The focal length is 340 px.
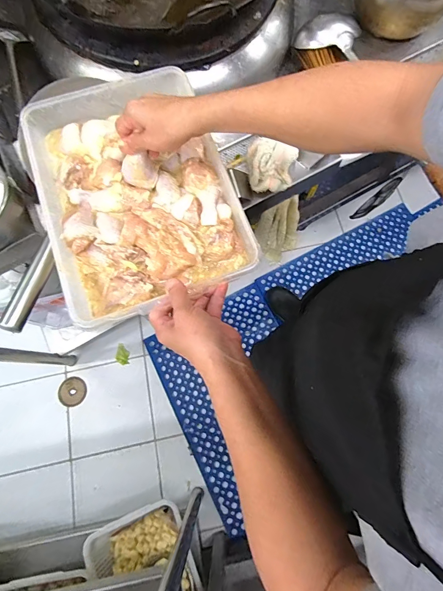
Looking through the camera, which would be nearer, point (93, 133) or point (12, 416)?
point (93, 133)

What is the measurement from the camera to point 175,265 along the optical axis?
0.477m

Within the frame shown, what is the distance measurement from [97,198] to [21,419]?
1.109 metres

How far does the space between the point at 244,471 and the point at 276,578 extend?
79 millimetres

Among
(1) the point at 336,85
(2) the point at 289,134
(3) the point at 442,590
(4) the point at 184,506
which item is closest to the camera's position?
(3) the point at 442,590

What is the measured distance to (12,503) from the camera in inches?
49.23

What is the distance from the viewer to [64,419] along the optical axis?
1288mm

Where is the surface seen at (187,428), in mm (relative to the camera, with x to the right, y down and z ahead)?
(-117, 469, 1260)

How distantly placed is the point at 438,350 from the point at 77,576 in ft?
3.789

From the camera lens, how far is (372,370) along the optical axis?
221 millimetres

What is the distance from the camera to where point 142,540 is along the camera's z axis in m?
1.035

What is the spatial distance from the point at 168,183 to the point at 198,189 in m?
0.046

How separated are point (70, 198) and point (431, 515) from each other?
1.748ft

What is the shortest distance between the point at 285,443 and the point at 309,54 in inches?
27.76

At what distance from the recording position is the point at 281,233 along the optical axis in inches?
28.27

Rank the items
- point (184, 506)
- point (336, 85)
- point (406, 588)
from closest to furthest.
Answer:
1. point (406, 588)
2. point (336, 85)
3. point (184, 506)

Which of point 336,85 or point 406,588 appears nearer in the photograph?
point 406,588

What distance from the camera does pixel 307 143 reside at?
362mm

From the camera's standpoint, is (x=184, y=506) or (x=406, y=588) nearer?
(x=406, y=588)

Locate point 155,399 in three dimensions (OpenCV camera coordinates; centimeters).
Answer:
(-24.1, 37.8, 130.6)

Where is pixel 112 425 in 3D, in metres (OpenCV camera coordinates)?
(-0.391, 0.459, 1.284)

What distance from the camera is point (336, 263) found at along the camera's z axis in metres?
1.361

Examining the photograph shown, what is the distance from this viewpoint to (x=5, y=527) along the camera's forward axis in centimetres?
124.4
